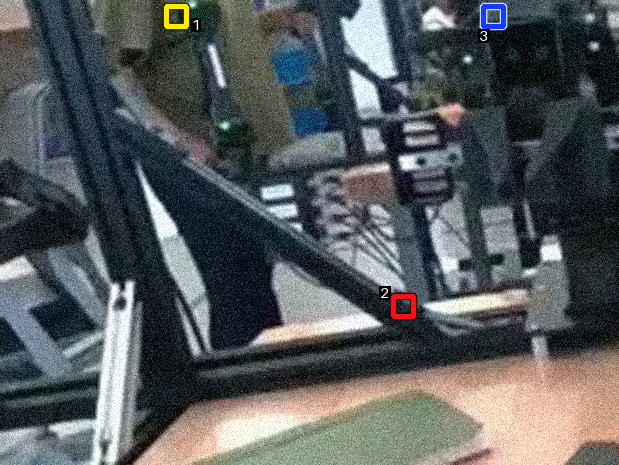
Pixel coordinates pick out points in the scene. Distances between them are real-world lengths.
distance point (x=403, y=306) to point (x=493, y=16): 12.5 inches
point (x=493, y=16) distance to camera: 23.9 inches
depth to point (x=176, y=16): 88.3 inches
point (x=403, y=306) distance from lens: 33.6 inches
